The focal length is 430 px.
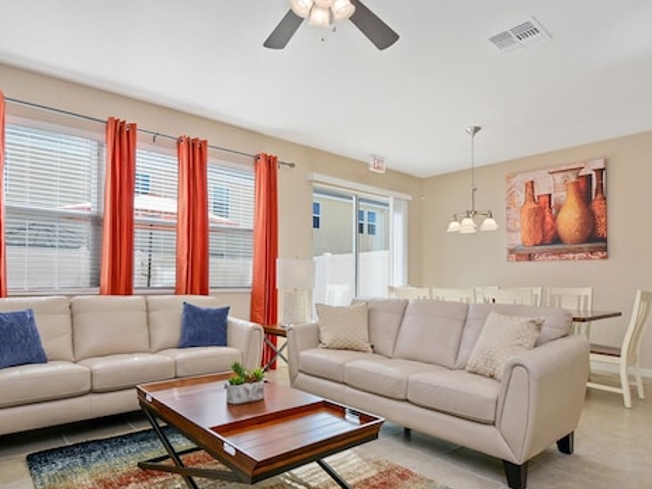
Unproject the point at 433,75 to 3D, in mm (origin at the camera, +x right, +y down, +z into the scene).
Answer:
(880, -1378, 3610)

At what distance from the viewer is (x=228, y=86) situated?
3.89m

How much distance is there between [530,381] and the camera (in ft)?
6.90

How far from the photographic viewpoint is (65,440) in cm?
276

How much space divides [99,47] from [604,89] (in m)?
4.13

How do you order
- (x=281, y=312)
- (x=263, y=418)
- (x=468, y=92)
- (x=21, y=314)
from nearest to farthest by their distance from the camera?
(x=263, y=418)
(x=21, y=314)
(x=468, y=92)
(x=281, y=312)

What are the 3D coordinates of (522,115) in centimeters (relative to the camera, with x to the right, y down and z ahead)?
(198, -129, 444)

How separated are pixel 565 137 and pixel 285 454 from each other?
498cm

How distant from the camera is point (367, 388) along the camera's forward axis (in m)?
2.93

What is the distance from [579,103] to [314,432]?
13.0 feet

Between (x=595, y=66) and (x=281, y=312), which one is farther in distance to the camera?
(x=281, y=312)

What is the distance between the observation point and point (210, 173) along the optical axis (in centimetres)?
478

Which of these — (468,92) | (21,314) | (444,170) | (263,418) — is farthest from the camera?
(444,170)

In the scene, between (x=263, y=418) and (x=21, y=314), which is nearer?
(x=263, y=418)

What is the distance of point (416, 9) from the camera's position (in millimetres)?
2749

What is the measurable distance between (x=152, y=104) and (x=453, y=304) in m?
3.39

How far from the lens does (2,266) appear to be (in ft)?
11.0

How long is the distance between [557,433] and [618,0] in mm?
2564

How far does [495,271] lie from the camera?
20.1 feet

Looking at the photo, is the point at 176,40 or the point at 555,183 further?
the point at 555,183

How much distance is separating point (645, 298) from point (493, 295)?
1236 mm

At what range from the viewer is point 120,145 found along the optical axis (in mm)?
4002

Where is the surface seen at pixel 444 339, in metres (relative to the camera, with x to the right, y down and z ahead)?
(0.88, 0.70, 3.15)
